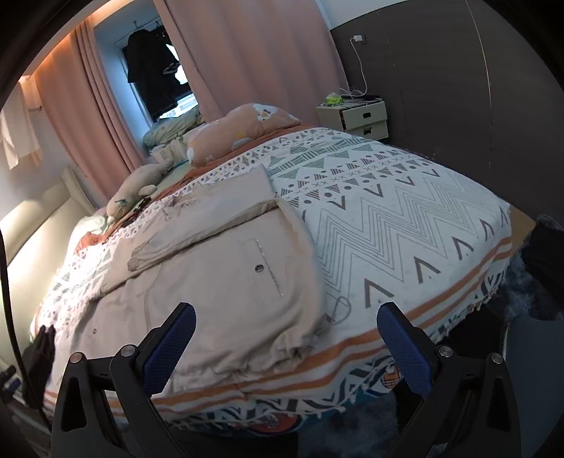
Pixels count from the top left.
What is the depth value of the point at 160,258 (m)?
0.465

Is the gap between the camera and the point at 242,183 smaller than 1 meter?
yes

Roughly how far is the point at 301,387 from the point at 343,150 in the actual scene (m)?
0.612

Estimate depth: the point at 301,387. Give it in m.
0.221

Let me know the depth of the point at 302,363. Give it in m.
0.218

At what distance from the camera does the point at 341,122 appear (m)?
1.324

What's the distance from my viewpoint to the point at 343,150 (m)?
0.602

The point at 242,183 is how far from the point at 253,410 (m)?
0.572

